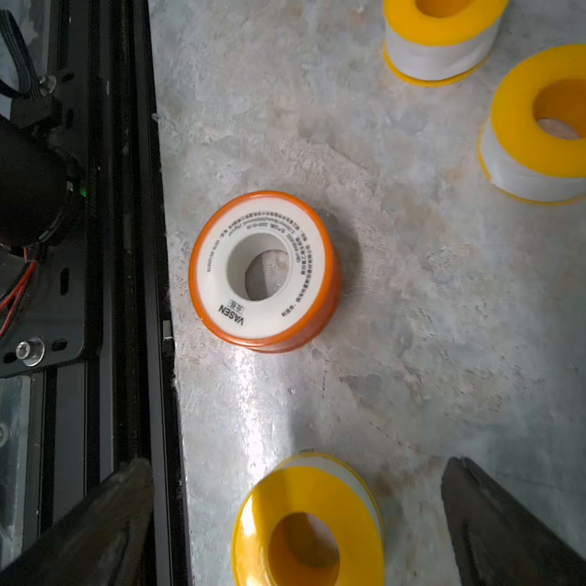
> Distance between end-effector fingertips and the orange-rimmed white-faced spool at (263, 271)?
approx 10.5 cm
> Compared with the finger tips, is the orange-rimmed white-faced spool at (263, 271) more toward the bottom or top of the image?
The orange-rimmed white-faced spool at (263, 271) is closer to the top edge than the finger tips.
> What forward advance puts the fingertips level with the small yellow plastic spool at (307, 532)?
That'd be 1.8 cm.
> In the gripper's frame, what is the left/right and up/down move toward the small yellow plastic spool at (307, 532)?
Shift 0.6 cm right and 5.8 cm down.
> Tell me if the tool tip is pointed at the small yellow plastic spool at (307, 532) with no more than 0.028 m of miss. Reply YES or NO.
NO
